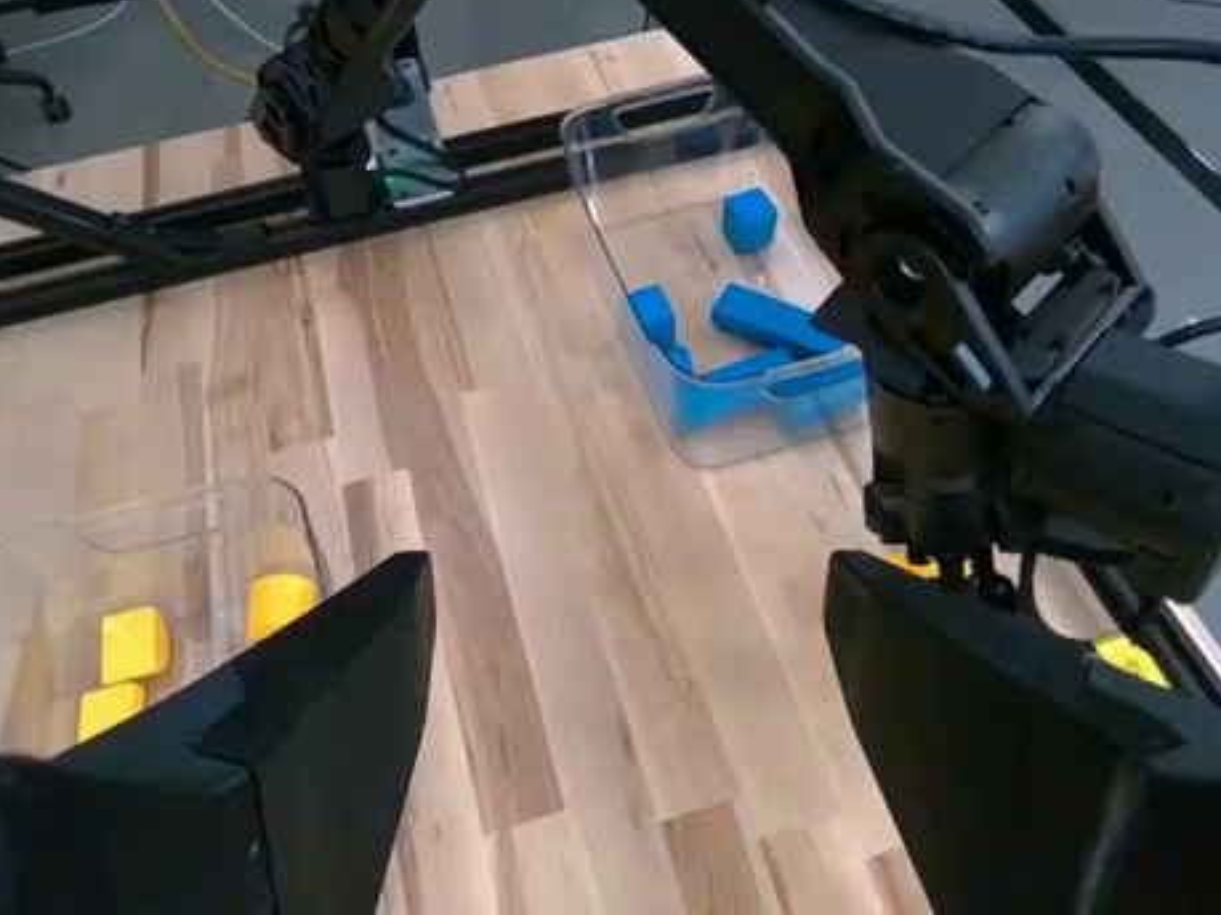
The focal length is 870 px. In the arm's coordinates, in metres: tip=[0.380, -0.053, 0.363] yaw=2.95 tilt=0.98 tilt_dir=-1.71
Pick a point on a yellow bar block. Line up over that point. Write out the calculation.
Yellow bar block: pixel (280, 594)
Where the gripper would land: below the image
Offset right in the image ~ -0.200 m
Offset up in the image ~ 0.168 m
Image right, in the arm's axes = (cos(yaw), sin(yaw)) = (cos(2.95), sin(2.95)) = (-0.982, 0.190)
Image up, in the arm's axes = (-sin(yaw), cos(yaw)) = (-0.190, -0.982)
Move = offset right * image right + offset up * image up = -0.200 * (-0.982, 0.190) + 0.168 * (-0.190, -0.982) = (0.164, -0.203) m
New position = tip + move = (0.380, -0.053) + (0.164, -0.203) = (0.544, -0.256) m
Length of the move = sqrt(0.164**2 + (-0.203)**2) = 0.261 m
Lined up before the move (within 0.02 m)? 0.261 >= 0.02, so no
